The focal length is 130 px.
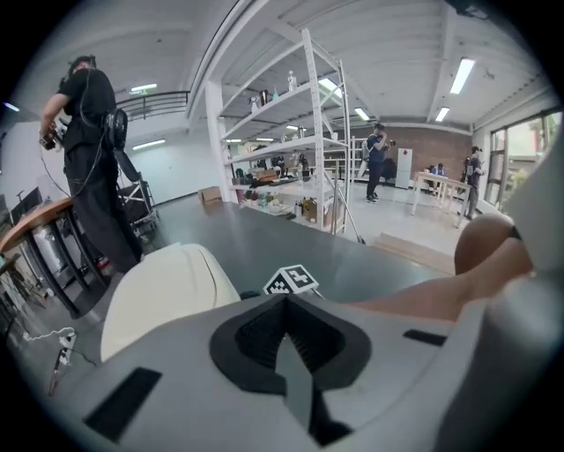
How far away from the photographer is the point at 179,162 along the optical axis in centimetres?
396.8

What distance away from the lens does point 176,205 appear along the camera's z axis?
9.995 ft

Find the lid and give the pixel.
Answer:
[163, 296]

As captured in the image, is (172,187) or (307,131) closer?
(172,187)

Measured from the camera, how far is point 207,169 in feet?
15.88

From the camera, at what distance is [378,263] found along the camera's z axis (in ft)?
2.17

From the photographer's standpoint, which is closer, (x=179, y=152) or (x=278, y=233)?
(x=278, y=233)

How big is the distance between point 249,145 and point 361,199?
293.4 centimetres

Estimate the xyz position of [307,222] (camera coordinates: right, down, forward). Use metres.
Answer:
(0.271, -0.061, 1.548)

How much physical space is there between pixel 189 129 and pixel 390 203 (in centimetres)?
653.5

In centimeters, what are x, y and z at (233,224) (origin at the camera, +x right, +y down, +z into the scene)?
(-55.8, -2.8, 140.5)

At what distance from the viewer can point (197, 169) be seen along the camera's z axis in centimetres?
454.9

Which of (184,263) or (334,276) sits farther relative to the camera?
(334,276)

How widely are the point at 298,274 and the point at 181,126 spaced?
5.35 m

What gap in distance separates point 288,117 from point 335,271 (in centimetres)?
181.7

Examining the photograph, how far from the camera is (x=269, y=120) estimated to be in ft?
4.72

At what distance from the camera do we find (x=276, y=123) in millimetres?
1589

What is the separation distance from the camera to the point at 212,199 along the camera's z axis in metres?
2.46
